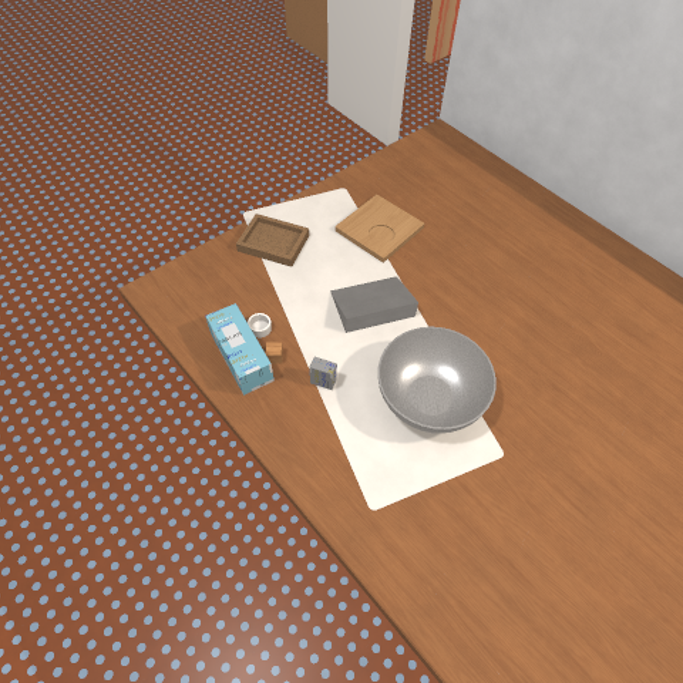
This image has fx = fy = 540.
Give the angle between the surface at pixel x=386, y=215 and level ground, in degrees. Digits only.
0
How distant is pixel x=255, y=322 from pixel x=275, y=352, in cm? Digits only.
8.7
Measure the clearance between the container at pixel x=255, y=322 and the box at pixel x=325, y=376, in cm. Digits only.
10.8
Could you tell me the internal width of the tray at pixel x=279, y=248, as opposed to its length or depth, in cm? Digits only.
6.9
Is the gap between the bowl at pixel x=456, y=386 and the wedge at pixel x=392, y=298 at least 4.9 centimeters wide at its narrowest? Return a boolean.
True
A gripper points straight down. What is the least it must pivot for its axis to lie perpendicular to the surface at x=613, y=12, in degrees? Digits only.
90
